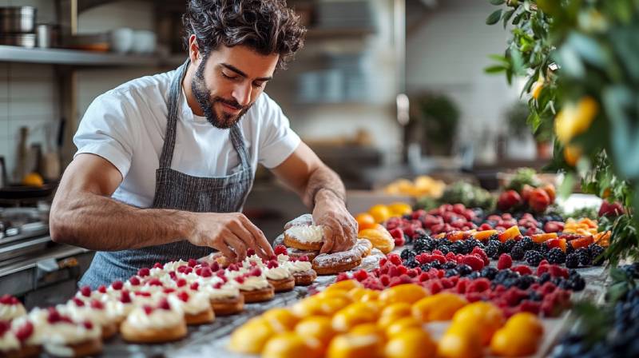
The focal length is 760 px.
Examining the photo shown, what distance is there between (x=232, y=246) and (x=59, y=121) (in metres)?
3.08

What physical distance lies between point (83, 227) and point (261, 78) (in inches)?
37.9

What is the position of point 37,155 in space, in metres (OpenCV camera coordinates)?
(-1.84, -0.15, 4.92)

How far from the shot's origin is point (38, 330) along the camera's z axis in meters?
1.96

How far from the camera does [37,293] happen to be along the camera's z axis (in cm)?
407

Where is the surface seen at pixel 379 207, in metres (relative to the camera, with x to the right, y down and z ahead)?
(0.32, 0.15, 4.11)

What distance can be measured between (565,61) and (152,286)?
1.44 m

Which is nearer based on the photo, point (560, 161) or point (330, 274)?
point (560, 161)

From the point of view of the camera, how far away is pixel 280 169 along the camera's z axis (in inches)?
156

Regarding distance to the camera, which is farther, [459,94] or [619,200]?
[459,94]

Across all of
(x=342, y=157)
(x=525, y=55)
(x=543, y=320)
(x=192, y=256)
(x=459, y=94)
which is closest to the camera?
(x=543, y=320)

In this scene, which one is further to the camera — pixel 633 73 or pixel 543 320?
pixel 543 320

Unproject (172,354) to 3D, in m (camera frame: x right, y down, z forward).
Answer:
(-0.38, 0.45, 1.96)

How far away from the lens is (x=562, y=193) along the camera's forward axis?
1.92 m

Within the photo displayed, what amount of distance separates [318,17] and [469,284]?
5.49 metres

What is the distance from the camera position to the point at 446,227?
3.54m

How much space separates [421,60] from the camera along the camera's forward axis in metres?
10.9

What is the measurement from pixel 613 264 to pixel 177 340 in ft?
4.97

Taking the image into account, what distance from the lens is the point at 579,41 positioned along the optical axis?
61.6 inches

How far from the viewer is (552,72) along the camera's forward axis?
2.55 m

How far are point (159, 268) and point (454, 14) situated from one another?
8760mm

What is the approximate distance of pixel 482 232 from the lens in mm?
3279

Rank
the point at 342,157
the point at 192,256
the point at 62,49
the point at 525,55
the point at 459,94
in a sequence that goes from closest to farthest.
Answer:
the point at 525,55, the point at 192,256, the point at 62,49, the point at 342,157, the point at 459,94
